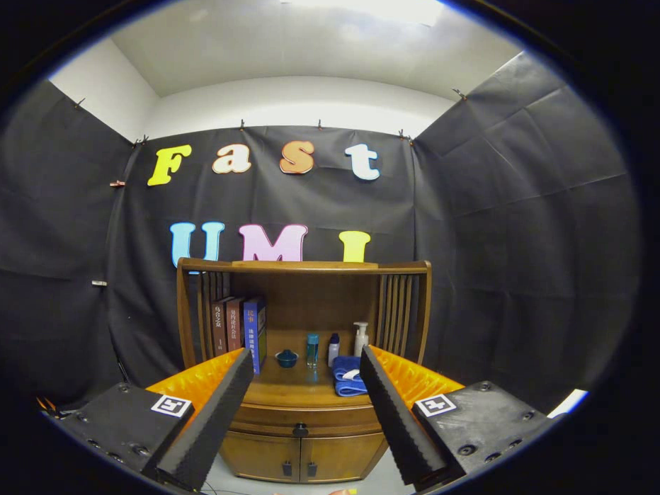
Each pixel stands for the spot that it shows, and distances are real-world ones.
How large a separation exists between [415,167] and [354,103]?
0.676m

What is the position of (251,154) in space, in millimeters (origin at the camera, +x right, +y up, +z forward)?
(-409, 576, 1100)

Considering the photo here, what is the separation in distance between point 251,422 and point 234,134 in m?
1.473

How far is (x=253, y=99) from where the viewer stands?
3.944 ft

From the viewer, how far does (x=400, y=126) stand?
1.286 meters

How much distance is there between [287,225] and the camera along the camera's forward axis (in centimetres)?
107.6

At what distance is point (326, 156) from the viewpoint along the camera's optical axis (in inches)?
45.71

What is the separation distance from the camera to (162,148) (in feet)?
3.359

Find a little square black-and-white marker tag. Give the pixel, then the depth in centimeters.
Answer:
(171, 406), 4.8 centimeters

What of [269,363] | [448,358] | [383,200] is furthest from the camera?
[383,200]

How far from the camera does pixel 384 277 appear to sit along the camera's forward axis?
74.5 cm

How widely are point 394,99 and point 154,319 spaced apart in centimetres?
220.8

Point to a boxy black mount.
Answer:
[122,425]

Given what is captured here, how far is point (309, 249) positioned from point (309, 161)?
53.8 cm

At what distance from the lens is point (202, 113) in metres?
1.135

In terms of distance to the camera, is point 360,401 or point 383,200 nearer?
point 360,401

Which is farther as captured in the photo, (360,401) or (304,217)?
(304,217)

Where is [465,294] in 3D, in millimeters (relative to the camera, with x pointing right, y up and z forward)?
(575, -215, 839)

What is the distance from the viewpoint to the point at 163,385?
0.216 feet
